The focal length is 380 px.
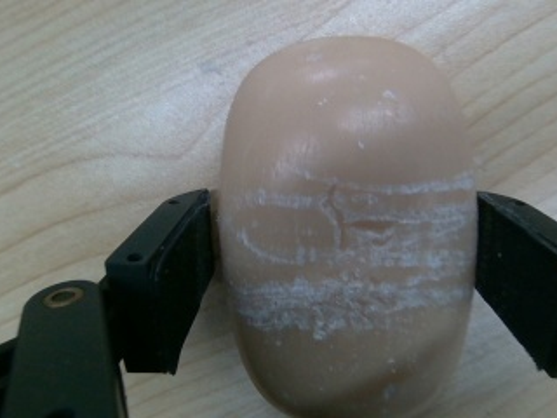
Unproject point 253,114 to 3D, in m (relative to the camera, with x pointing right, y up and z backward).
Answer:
(-0.005, 0.019, -0.075)

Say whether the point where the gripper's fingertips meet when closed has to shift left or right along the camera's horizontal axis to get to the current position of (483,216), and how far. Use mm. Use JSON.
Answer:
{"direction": "right", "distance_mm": 28}

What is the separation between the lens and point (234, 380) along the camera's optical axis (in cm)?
11.2

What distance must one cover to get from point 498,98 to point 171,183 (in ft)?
0.294

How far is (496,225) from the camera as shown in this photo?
75 millimetres

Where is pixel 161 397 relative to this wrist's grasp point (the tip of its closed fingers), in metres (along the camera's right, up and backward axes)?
(-0.052, -0.055, -0.005)

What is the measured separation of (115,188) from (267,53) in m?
0.055

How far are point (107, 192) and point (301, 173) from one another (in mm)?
63

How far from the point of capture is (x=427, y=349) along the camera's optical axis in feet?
0.239

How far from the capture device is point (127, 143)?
0.339 ft

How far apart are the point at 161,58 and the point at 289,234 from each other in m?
0.061

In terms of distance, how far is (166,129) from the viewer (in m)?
0.102

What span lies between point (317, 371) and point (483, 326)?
5.9 centimetres

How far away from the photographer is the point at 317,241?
71mm

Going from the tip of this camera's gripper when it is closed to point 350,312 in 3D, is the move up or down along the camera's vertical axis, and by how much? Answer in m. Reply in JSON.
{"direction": "down", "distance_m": 0.018}

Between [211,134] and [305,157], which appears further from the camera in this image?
[211,134]

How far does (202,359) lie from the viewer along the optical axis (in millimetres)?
112

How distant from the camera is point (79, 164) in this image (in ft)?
0.346

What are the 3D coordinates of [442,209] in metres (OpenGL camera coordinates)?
(0.032, 0.000, -0.070)

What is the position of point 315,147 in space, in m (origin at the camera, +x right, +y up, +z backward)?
(0.007, 0.011, -0.069)

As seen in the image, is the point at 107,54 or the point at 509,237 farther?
the point at 107,54

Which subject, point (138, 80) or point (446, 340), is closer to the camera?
point (446, 340)

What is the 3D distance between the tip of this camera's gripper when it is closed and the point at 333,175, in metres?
0.043

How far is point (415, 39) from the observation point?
0.094 meters

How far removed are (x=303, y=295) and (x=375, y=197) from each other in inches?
0.90
